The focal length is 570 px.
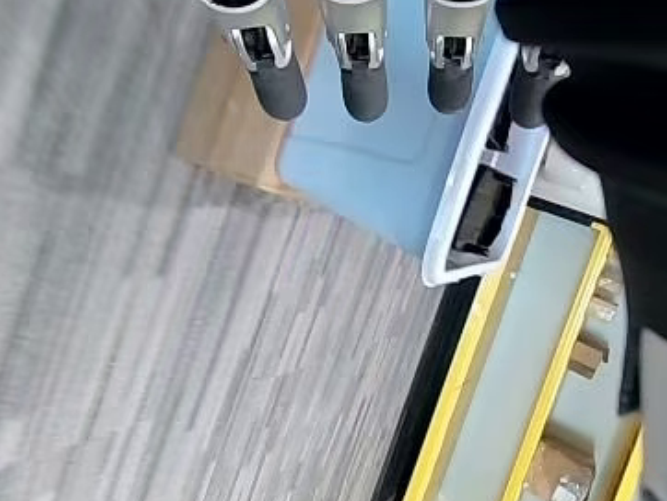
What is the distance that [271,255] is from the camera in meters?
0.946

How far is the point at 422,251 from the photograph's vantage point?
0.524 meters

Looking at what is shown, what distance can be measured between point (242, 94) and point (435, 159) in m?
0.237

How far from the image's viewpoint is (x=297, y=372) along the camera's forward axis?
1.131 meters

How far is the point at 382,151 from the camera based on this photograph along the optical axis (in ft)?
1.771

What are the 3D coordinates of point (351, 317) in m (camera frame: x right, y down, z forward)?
(0.041, 0.147, 1.273)

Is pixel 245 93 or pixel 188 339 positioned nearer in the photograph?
pixel 245 93

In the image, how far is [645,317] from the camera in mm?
66

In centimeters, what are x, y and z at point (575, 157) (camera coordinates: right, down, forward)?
(3.0, -1.2, 6.8)

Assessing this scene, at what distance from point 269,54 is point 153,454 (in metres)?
0.829

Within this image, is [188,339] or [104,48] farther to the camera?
[188,339]

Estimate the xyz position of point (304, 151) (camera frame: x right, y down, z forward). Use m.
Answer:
(-0.029, -0.103, 0.600)

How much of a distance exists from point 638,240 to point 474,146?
41.7 centimetres

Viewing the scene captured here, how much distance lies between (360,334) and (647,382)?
1.287m

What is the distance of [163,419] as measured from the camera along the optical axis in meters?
0.862

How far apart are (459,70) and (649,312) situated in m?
0.128

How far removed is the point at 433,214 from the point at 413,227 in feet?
0.079

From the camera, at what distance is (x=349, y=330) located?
1.283 meters

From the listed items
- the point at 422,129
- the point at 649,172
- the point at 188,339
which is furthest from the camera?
the point at 188,339

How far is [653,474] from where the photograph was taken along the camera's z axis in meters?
0.072

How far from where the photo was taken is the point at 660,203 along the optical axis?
0.057 metres

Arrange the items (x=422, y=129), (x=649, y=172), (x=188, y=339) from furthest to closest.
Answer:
(x=188, y=339)
(x=422, y=129)
(x=649, y=172)

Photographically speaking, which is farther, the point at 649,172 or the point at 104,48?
the point at 104,48
